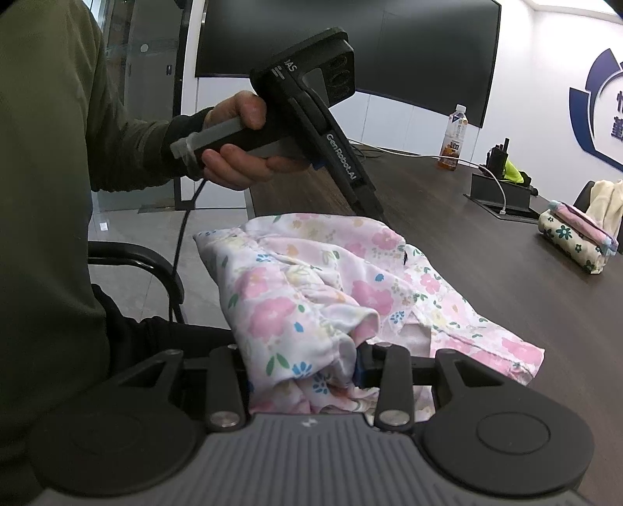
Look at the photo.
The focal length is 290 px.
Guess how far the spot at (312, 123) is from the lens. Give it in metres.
0.182 m
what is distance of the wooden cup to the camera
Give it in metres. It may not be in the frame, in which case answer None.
None
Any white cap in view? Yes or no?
yes
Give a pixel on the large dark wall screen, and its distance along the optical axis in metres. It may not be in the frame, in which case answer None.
(390, 47), 1.652 m
